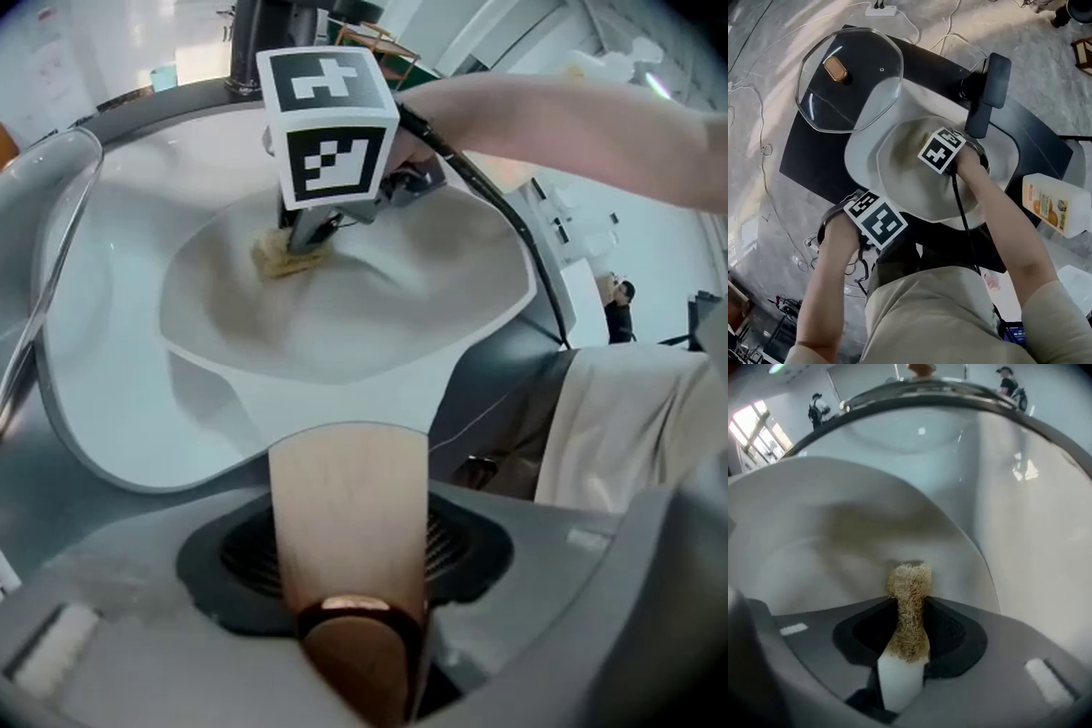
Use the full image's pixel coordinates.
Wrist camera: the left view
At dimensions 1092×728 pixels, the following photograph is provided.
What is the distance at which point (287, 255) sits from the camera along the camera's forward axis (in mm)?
230

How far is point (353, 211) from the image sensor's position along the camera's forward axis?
0.504 ft

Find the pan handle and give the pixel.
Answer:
(347, 526)

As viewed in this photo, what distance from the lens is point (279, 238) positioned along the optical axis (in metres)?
0.22

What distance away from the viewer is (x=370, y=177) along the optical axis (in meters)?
0.12

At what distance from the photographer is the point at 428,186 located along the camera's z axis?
159mm

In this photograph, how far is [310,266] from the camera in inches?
10.19

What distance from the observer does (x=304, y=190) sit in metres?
0.12
